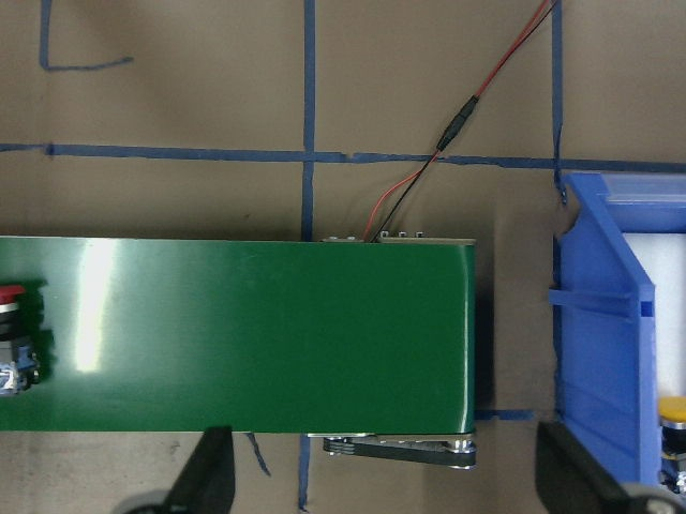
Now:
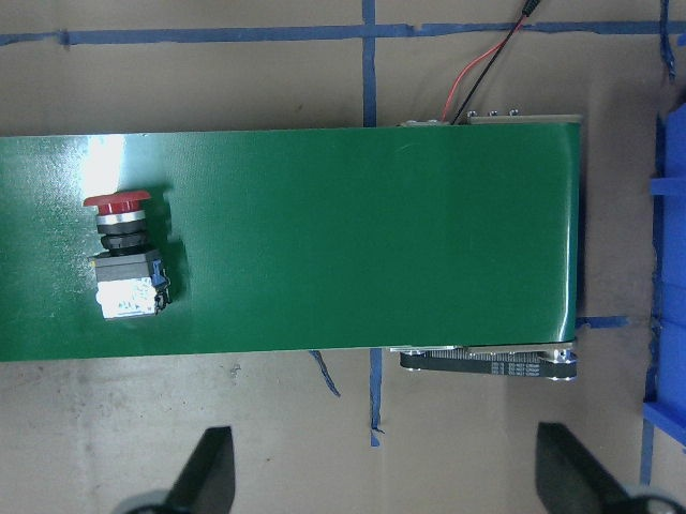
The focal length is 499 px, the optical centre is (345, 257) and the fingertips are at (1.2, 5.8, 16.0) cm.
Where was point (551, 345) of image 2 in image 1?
[452, 436]
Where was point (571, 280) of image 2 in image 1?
[470, 378]
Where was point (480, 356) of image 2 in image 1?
[391, 443]
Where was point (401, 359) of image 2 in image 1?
[324, 443]
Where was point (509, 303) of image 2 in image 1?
[415, 397]
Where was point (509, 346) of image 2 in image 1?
[414, 435]
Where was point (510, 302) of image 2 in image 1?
[416, 396]
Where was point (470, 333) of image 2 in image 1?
[378, 423]
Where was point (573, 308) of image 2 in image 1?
[472, 403]
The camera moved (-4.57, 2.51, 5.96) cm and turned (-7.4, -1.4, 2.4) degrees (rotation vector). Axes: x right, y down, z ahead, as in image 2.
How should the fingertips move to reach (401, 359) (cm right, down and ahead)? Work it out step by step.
Match in image 1: (324, 443)
Lens distortion: small
Corrected for the turn = (324, 443) rotated by (7.4, 1.4, -2.4) degrees = (343, 373)
Shift in x = 343 - 401 = -58 px
Pixels from centre = 343 - 345 = -2 px
Depth = (focal length * move right - pixels from centre * move ahead) / shift = (499 * (-4.57) - (-2) * 5.96) / (-58) = (-2280.43 - (-11.92)) / (-58) = -2268.51 / (-58) = 39.1 cm
Right of the camera = (x - centre x) * depth / focal length = (401 - 345) * 39.1 / 499 = 4.4 cm
Down from the camera = (y - centre y) * depth / focal length = (359 - 257) * 39.1 / 499 = 8.0 cm
Offset = (right, down, depth) - fingertips = (4.4, 8.0, 39.1) - (1.2, 5.8, 16.0) = (3.2, 2.2, 23.1) cm
Between the fingers? no
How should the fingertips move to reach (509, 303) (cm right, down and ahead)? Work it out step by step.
Match in image 1: (415, 397)
Lens distortion: small
Corrected for the turn = (415, 397) rotated by (7.4, 1.4, -2.4) degrees = (430, 327)
Shift in x = 430 - 509 = -79 px
Pixels from centre = 430 - 345 = 85 px
Depth = (focal length * move right - pixels from centre * move ahead) / shift = (499 * (-4.57) - 85 * 5.96) / (-79) = (-2280.43 - 506.6) / (-79) = -2787.03 / (-79) = 35.3 cm
Right of the camera = (x - centre x) * depth / focal length = (509 - 345) * 35.3 / 499 = 11.6 cm
Down from the camera = (y - centre y) * depth / focal length = (303 - 257) * 35.3 / 499 = 3.3 cm
Offset = (right, down, depth) - fingertips = (11.6, 3.3, 35.3) - (1.2, 5.8, 16.0) = (10.4, -2.5, 19.3) cm
Between the fingers? no
